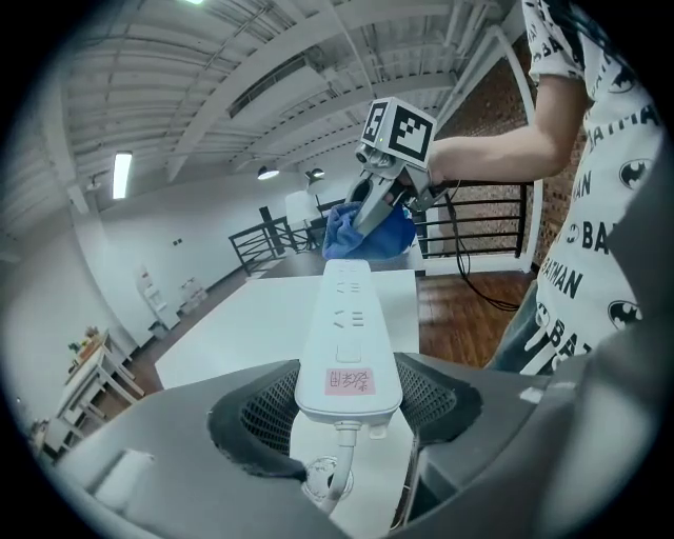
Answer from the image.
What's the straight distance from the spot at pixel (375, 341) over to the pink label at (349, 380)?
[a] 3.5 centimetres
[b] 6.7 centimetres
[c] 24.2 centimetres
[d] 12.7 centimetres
a
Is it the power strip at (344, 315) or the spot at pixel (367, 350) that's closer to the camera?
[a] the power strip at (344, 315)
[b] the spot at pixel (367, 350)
b
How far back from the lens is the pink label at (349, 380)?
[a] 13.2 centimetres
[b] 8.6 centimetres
b
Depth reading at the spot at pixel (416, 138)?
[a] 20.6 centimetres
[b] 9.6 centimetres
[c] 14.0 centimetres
c
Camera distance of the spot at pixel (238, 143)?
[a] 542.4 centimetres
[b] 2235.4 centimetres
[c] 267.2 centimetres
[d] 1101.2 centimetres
c
